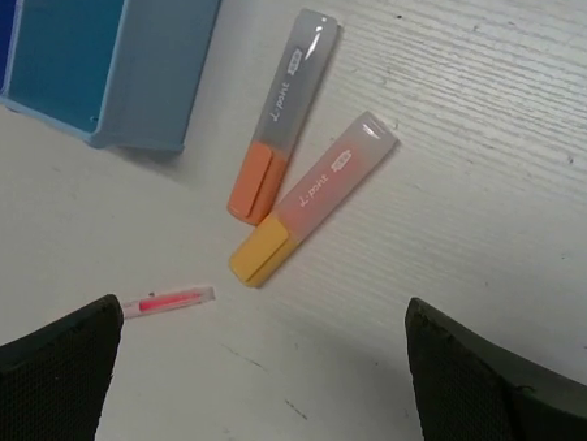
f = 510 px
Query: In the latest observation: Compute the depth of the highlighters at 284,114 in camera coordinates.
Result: Approx. 10.9 inches
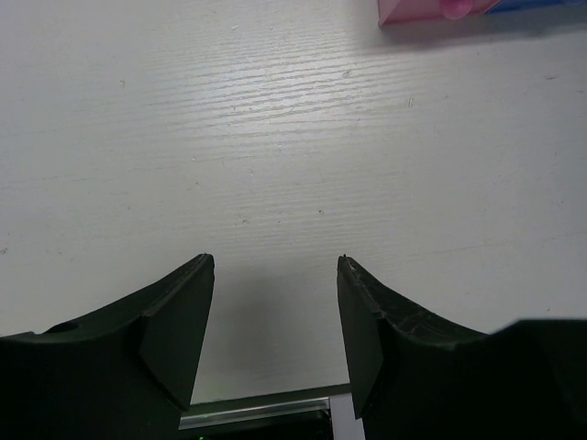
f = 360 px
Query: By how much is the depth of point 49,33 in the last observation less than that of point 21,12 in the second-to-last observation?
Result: 1.5 inches
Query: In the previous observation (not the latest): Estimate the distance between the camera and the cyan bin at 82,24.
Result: Approx. 12.1 inches
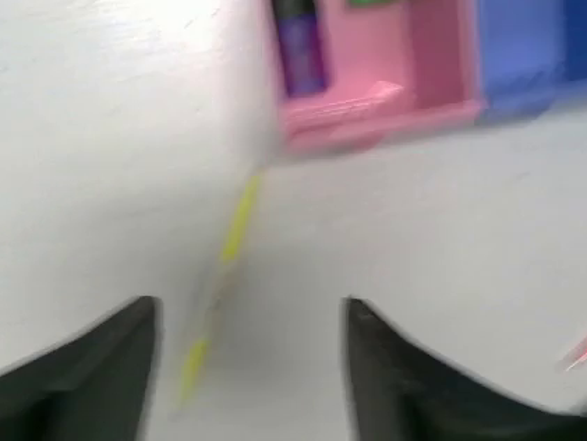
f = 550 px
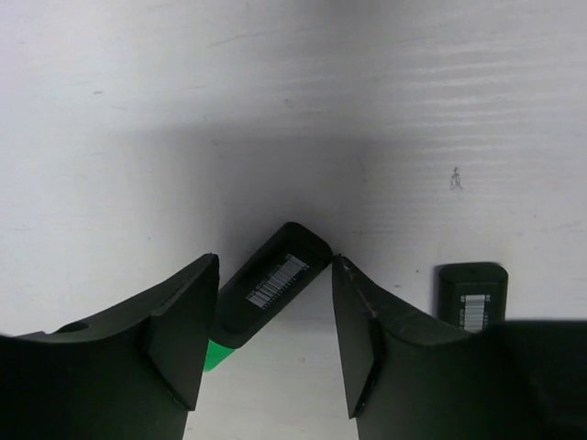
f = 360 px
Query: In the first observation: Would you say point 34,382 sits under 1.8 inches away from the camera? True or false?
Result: False
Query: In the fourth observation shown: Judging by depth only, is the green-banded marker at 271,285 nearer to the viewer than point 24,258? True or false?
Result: True
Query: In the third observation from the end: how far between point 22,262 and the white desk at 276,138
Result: Approx. 7.9 inches
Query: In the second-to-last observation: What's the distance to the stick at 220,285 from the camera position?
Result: Approx. 11.4 inches
